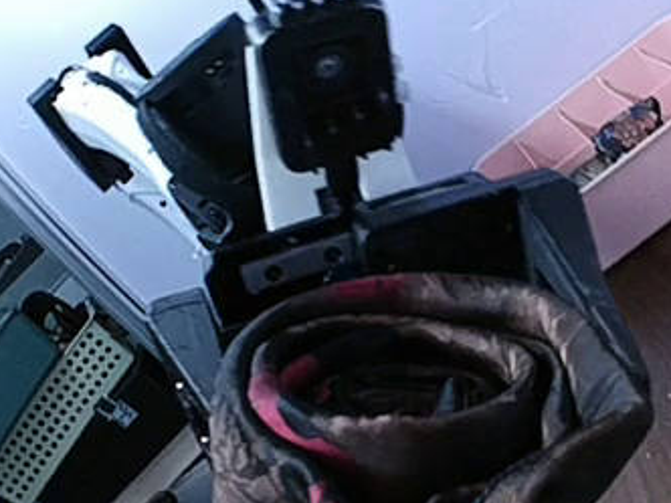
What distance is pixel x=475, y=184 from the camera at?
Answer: About 22.0 cm from the camera.
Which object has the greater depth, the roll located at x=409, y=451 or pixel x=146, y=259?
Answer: Pixel x=146, y=259 is more distant.
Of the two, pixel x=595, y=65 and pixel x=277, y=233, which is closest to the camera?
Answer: Looks like pixel x=277, y=233.
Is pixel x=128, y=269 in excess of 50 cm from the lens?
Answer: Yes.
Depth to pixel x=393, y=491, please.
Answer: The depth is 9.0 cm.
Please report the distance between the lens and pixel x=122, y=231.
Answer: It's 82.2 cm away.
